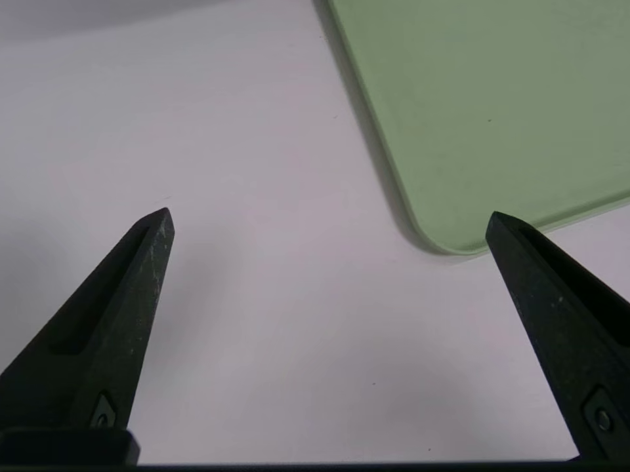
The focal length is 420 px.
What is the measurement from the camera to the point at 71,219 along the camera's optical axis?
0.248m

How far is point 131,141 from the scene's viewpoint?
0.264 metres

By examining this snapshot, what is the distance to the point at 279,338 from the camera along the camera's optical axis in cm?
25.4

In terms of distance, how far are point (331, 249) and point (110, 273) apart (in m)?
0.188

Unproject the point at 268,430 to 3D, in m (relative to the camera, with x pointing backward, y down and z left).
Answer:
(-0.242, 0.112, 0.027)

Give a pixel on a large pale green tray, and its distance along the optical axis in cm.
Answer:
(502, 98), 31.3 cm

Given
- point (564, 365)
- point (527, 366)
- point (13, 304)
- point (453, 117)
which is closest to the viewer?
point (564, 365)

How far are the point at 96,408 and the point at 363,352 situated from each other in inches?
8.06

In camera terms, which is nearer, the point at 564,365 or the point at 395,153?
the point at 564,365

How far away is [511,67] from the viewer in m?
0.320

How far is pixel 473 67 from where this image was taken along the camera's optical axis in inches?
12.41

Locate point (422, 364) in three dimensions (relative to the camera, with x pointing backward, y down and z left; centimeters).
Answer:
(-26.5, 8.0, -6.7)

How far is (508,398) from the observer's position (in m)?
0.269

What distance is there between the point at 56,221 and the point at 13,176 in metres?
0.039

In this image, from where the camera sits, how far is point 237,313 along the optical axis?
25.3cm

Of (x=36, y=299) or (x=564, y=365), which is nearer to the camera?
(x=564, y=365)

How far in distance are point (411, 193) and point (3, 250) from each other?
0.253m

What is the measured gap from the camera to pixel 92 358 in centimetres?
7.1
